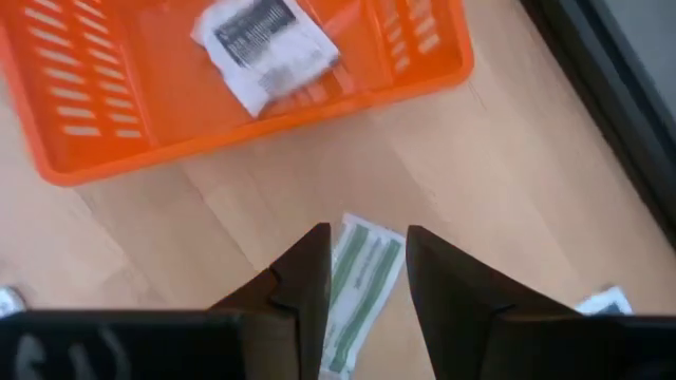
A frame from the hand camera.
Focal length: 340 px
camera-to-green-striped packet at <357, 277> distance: 17.8 cm
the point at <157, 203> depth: 17.1 cm
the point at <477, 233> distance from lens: 18.2 cm
